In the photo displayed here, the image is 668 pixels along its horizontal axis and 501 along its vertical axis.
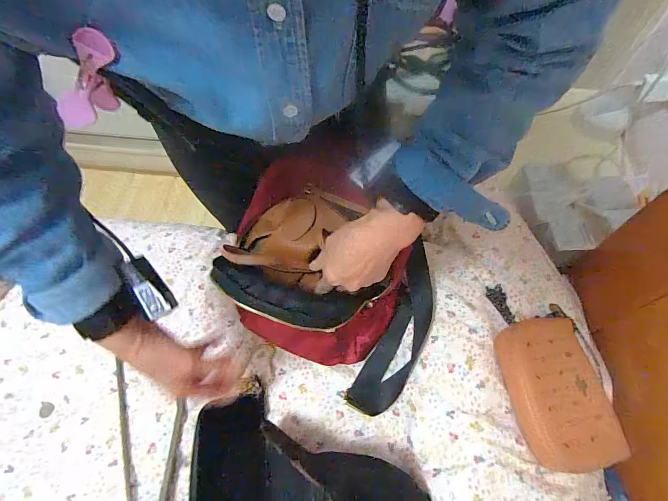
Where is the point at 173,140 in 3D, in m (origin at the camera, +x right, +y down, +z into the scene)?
(-0.266, -0.182, 0.615)

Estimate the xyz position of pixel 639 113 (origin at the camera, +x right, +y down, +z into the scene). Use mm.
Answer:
(688, -309, 836)

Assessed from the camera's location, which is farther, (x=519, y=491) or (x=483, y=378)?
(x=483, y=378)

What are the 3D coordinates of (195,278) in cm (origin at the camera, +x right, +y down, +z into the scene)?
(-26.2, 5.3, 70.3)

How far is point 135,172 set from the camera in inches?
58.41

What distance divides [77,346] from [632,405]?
3.012 ft

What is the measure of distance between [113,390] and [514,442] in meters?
0.616

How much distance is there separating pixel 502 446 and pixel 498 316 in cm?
19.2

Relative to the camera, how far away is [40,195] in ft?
1.044

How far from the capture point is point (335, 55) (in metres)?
0.260

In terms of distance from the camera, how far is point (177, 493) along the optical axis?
537 millimetres

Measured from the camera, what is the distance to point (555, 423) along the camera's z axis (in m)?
0.497

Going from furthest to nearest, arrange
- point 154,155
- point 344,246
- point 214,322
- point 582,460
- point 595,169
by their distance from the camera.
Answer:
1. point 154,155
2. point 595,169
3. point 214,322
4. point 582,460
5. point 344,246

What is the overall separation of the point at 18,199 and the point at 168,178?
1347 millimetres

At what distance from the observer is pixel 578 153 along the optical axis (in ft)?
3.189

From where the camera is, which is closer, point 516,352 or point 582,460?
point 582,460

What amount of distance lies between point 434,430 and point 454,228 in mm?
371

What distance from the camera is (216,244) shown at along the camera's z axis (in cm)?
76.6

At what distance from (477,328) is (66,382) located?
2.199ft

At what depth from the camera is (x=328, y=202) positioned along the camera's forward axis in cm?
53.0

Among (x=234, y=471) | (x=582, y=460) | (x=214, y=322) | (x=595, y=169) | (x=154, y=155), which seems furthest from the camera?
(x=154, y=155)

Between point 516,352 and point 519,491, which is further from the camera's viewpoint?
point 516,352

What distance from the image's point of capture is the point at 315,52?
254mm
